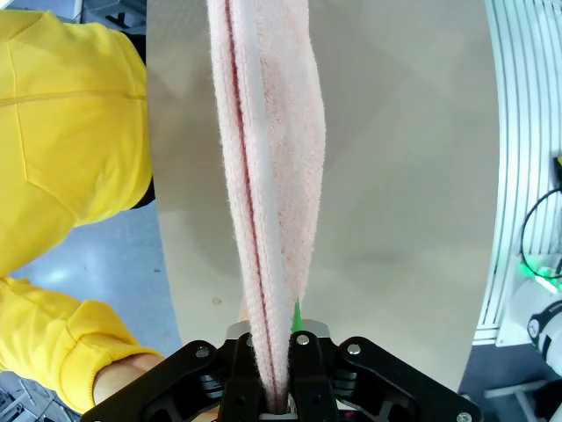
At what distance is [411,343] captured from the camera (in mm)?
524

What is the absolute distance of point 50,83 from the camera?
340 millimetres

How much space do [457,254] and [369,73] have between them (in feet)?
1.054

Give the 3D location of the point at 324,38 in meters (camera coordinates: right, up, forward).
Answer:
(0.068, 0.272, 0.435)

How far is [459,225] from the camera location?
0.457 meters

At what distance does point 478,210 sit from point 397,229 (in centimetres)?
14.1

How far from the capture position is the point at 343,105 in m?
0.455

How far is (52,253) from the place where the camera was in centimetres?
187.7

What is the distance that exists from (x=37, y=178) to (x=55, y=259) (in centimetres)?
203.1

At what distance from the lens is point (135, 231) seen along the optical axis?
1.648 meters

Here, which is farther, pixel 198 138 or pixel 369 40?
pixel 198 138

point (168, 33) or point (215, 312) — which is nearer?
point (168, 33)

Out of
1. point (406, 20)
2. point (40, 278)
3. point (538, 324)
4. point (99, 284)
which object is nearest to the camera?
point (406, 20)

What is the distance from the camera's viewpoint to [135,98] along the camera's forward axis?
520 mm

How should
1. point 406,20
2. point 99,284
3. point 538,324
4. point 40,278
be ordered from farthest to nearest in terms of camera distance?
point 40,278 > point 99,284 > point 538,324 > point 406,20

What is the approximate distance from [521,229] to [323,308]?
470mm

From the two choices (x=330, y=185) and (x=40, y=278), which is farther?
(x=40, y=278)

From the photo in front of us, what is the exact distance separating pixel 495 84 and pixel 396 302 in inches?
15.76

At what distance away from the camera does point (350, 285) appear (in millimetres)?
522

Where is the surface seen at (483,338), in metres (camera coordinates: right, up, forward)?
(0.502, -0.301, 0.635)

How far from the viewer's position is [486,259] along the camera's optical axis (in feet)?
1.504

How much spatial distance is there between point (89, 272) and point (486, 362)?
8.400 feet

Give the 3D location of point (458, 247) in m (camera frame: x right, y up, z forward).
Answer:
(0.293, -0.052, 0.466)
